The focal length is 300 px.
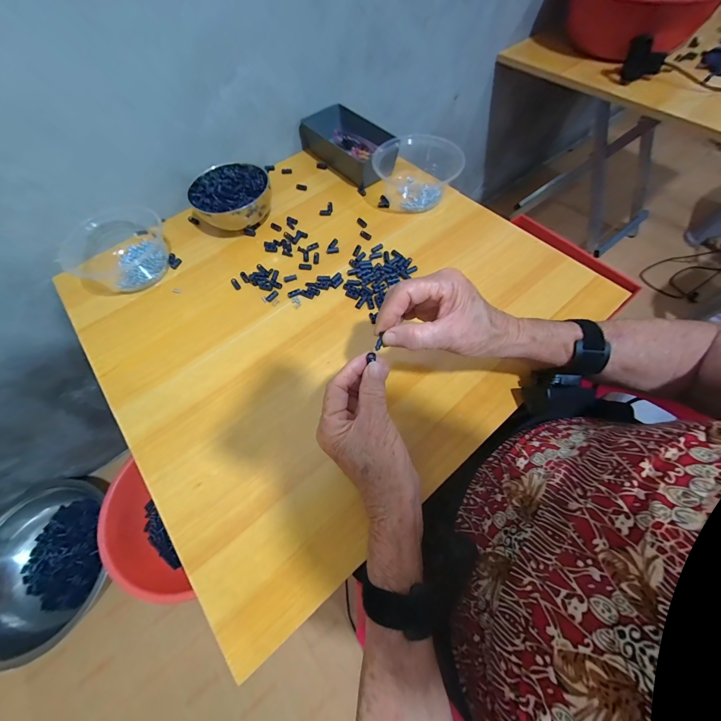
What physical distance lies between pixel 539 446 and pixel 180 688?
0.820m

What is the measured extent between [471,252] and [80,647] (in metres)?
1.360

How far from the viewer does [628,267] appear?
1.048 m

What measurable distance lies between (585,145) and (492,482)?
152.3 cm

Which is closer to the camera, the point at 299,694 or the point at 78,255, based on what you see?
the point at 78,255

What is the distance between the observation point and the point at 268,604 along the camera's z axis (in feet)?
0.892

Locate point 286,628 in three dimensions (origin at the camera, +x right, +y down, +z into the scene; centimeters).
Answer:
(-6.4, 23.1, 26.3)

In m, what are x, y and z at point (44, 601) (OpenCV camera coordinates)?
(-0.706, 0.538, 0.681)

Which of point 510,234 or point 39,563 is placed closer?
point 510,234

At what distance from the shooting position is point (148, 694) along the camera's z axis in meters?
0.623

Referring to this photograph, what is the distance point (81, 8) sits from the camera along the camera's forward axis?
33.5 cm

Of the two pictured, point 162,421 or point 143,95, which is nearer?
point 162,421

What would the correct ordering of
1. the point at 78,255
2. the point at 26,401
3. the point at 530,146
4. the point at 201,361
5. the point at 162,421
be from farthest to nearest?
the point at 530,146 → the point at 26,401 → the point at 78,255 → the point at 201,361 → the point at 162,421

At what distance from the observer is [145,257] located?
18.05 inches

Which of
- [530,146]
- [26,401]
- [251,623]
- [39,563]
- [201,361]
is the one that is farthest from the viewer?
[530,146]

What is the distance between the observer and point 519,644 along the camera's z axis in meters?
0.207

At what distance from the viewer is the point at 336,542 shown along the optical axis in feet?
0.958

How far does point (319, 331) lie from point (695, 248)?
138.3cm

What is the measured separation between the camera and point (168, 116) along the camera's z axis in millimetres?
447

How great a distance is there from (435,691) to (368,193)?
1.971ft

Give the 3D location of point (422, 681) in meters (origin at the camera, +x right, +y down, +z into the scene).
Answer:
(0.041, 0.215, 0.203)

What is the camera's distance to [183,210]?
52.3cm

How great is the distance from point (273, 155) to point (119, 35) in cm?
24.4
